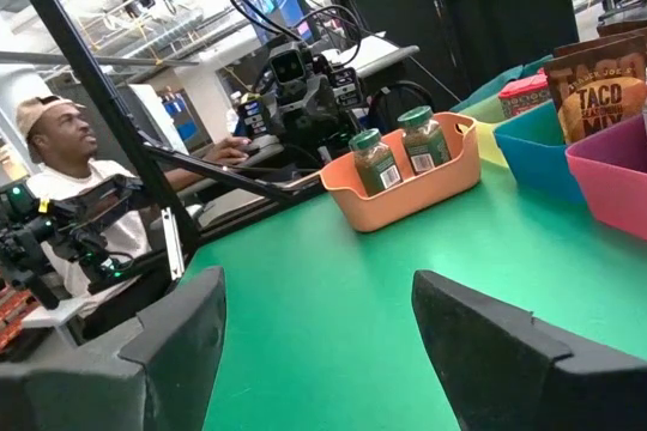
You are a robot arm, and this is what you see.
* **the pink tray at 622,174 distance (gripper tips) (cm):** 29.3
